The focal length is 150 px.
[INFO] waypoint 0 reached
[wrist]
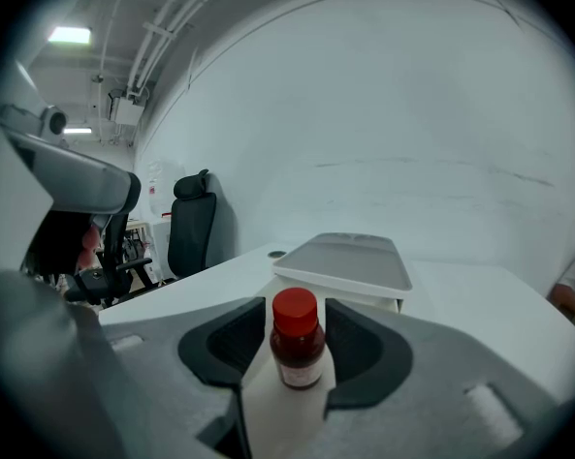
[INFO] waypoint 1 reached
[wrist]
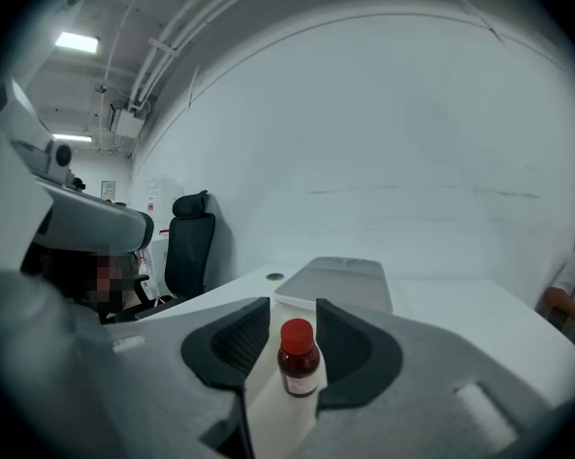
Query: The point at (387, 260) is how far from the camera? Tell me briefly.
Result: I'd say 43.9 cm.
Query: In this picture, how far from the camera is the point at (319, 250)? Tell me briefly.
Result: It's roughly 55.9 cm from the lens.
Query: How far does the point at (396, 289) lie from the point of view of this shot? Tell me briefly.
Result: About 36.2 cm from the camera.
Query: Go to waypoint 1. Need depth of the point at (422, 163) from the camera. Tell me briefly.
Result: Its depth is about 34.5 cm.
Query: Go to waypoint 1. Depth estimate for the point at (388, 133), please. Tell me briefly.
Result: Roughly 38.4 cm.
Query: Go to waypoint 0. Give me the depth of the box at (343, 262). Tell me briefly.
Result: Estimated at 23.0 cm.
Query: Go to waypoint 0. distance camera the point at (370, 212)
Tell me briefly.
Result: The point at (370, 212) sits about 43.0 cm away.
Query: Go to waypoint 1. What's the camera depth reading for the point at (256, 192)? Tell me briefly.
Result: Its depth is about 67.2 cm.
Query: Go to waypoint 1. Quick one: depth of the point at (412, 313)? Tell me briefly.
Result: Approximately 24.9 cm.
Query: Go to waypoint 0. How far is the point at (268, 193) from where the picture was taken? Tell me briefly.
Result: Depth: 61.8 cm.
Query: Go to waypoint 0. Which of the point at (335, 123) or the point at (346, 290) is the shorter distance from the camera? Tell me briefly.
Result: The point at (346, 290) is the nearer one.
